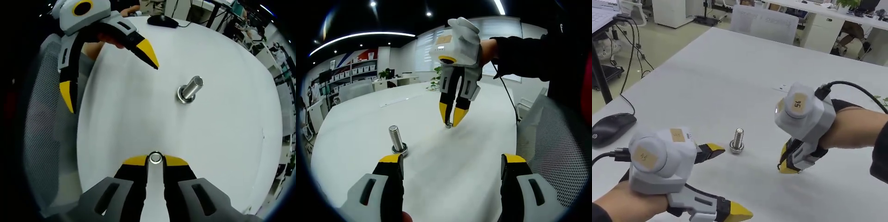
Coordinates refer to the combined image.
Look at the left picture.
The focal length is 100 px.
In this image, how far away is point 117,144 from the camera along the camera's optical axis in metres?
0.166

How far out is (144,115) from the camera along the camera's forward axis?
17.8 cm

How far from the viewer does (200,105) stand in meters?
0.183

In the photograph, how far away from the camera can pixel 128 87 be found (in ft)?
0.619

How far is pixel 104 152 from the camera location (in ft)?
0.533

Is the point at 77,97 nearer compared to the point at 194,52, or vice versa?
the point at 77,97

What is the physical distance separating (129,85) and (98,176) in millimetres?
204

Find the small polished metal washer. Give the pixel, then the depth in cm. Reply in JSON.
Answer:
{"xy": [155, 158], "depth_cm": 12.7}

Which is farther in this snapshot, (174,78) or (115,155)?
(174,78)

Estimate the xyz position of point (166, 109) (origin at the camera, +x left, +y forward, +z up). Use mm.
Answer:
(-29, 181, 7)

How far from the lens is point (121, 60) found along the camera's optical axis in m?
0.204

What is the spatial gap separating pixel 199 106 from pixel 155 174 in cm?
15.8

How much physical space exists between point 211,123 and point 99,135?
22.7 cm

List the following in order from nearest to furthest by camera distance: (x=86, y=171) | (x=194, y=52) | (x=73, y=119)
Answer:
(x=86, y=171)
(x=73, y=119)
(x=194, y=52)

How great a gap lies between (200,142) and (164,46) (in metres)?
0.247

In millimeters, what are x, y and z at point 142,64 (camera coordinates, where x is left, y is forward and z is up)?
(19, 201, 109)

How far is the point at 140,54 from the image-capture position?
0.128 metres

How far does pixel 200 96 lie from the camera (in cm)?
18.7
